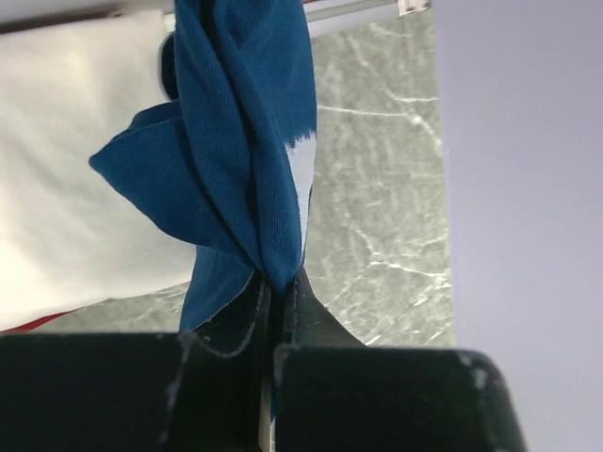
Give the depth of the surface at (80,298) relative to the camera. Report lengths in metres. The estimated depth of the surface at (80,298) from the camera is 0.301 m.
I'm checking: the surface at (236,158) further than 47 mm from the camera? yes
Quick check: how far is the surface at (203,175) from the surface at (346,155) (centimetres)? The distance of the surface at (203,175) from the surface at (346,155) is about 38.2 cm.
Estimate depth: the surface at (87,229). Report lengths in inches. The depth of the surface at (87,229) is 11.5 in.
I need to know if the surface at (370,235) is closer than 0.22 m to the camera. no
